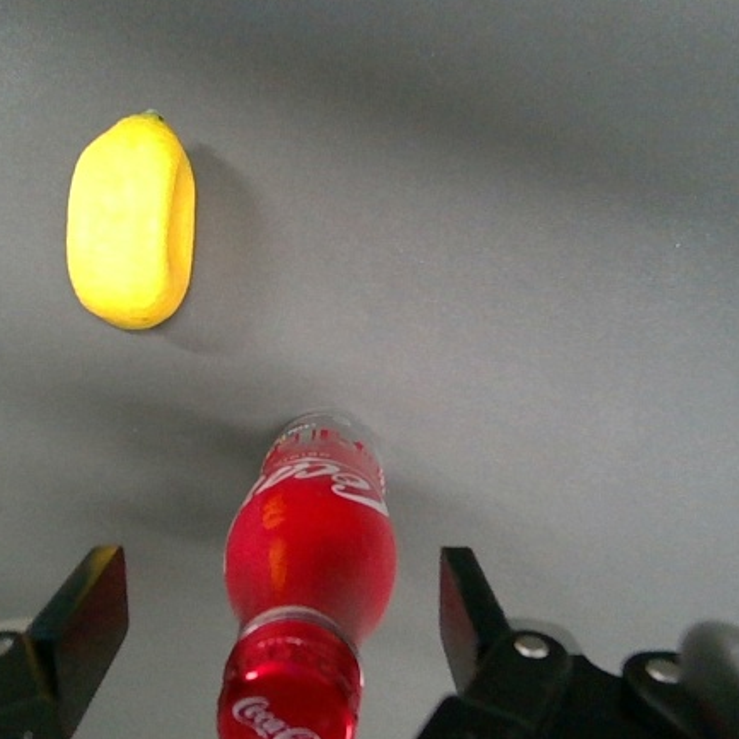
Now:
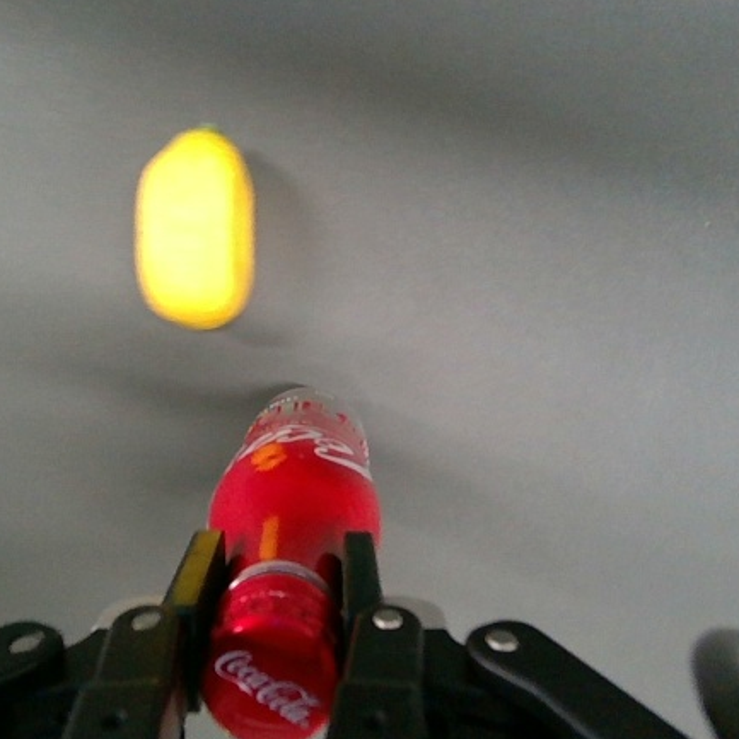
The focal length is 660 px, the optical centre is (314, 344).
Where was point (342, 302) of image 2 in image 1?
[289, 310]
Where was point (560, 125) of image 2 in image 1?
[527, 134]
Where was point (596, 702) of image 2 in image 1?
on the gripper
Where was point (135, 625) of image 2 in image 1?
on the gripper
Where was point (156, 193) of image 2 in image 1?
[87, 179]
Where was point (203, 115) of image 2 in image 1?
[152, 103]
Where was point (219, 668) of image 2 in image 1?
moved
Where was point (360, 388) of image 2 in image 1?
[306, 403]
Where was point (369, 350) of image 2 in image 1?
[316, 362]
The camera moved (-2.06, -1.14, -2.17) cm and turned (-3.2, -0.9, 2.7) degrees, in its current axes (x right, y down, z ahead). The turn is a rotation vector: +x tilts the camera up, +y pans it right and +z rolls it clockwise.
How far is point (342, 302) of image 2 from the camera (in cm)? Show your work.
Same point in image 1: (289, 310)
Lens distortion: small
Corrected for the turn = (289, 310) rotated by (3.2, 0.9, -2.7) degrees = (297, 274)
Parallax in x = 297 - 342 = -45 px
Pixels from centre = 297 - 314 = -17 px
Depth = (focal length * move right - pixels from centre * move ahead) / parallax = (660 * (-2.06) - (-17) * (-2.17)) / (-45) = (-1359.6 - 36.89) / (-45) = -1396.49 / (-45) = 31.0 cm
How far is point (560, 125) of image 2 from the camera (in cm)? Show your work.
Same point in image 1: (527, 134)
Lens distortion: small
Corrected for the turn = (527, 134) rotated by (3.2, 0.9, -2.7) degrees = (532, 81)
Parallax in y = 81 - 125 = -44 px
Pixels from centre = 81 - 344 = -263 px
Depth = (focal length * move down - pixels from centre * move ahead) / parallax = (660 * (-1.14) - (-263) * (-2.17)) / (-44) = (-752.4 - 570.71) / (-44) = -1323.11 / (-44) = 30.1 cm
